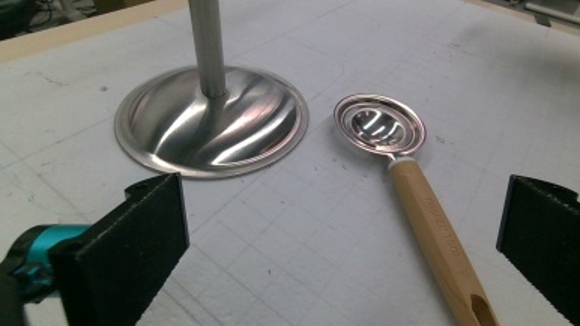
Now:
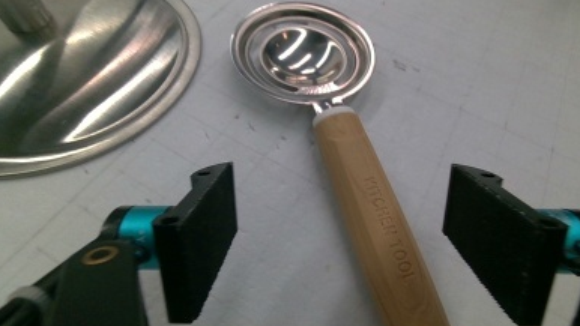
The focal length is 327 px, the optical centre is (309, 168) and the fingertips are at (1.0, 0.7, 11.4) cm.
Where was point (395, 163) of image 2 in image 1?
[442, 198]
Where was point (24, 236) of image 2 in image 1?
[208, 213]
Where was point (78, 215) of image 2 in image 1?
[240, 205]
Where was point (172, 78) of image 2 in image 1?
[291, 132]
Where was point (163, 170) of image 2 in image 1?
[289, 186]
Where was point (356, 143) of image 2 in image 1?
[419, 178]
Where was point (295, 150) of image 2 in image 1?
[374, 184]
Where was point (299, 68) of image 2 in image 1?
[377, 134]
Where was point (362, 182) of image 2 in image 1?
[424, 200]
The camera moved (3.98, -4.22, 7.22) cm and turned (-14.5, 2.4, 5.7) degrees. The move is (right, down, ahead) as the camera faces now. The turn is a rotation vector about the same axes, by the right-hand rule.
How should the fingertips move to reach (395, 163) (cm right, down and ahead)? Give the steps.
In image 1: (442, 198)
Lens distortion: small
Without the rotation = (442, 198) rotated by (14.5, -2.4, -5.7) degrees = (426, 102)
Parallax in y = 102 − 163 = -61 px
Pixels from centre = 102 − 168 = -66 px
Depth = (focal length × move down − pixels from centre × move ahead) ÷ parallax = (327 × (-4.22) − (-66) × 7.22) ÷ (-61) = (-1379.94 − (-476.52)) ÷ (-61) = -903.42 ÷ (-61) = 14.8 cm
Right of the camera = (x − centre x) × depth ÷ focal length = (395 − 309) × 14.8 ÷ 327 = 3.9 cm
Down from the camera = (y − centre y) × depth ÷ focal length = (163 − 168) × 14.8 ÷ 327 = -0.2 cm
From the fingertips = (right, down, depth) − fingertips = (3.9, -0.2, 14.8) − (1.0, 0.7, 11.4) = (2.9, -0.9, 3.4) cm
Between the fingers? no
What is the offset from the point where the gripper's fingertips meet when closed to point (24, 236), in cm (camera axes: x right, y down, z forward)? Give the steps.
In image 1: (208, 213)
Lens distortion: small
Without the rotation = (208, 213) rotated by (14.5, -2.4, -5.7) degrees = (194, 141)
Parallax in x = 194 − 24 = 170 px
Pixels from centre = 194 − 309 = -115 px
Depth = (focal length × move right − pixels from centre × move ahead) ÷ parallax = (327 × 3.98 − (-115) × 7.22) ÷ 170 = (1301.46 − (-830.3)) ÷ 170 = 2131.76 ÷ 170 = 12.5 cm
Right of the camera = (x − centre x) × depth ÷ focal length = (24 − 309) × 12.5 ÷ 327 = -10.9 cm
Down from the camera = (y − centre y) × depth ÷ focal length = (236 − 168) × 12.5 ÷ 327 = 2.6 cm
From the fingertips = (right, down, depth) − fingertips = (-10.9, 2.6, 12.5) − (1.0, 0.7, 11.4) = (-11.9, 1.9, 1.1) cm
Between the fingers? no
